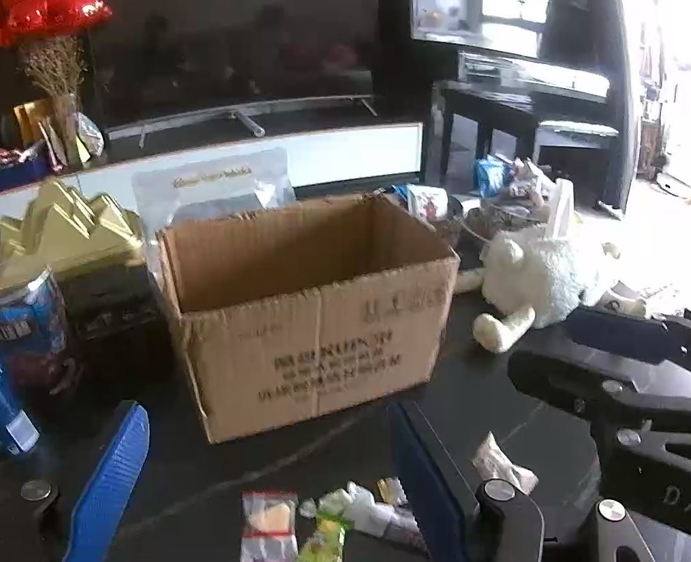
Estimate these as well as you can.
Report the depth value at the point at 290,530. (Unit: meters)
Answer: about 0.28 meters
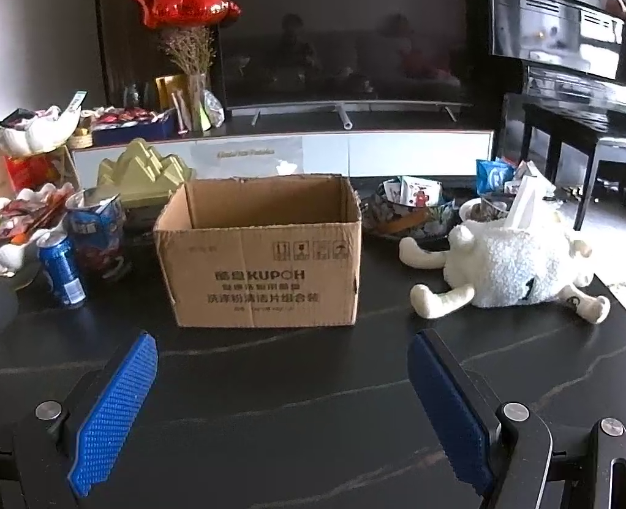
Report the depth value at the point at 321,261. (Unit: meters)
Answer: about 0.42 meters
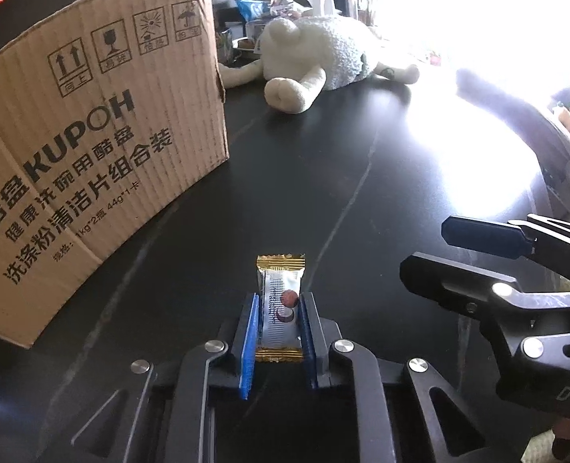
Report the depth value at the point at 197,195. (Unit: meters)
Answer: about 0.17 meters
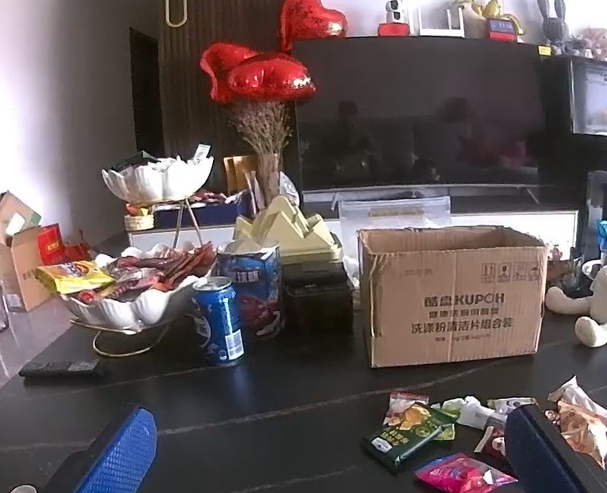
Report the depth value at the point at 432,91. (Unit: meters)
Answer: about 1.76 meters
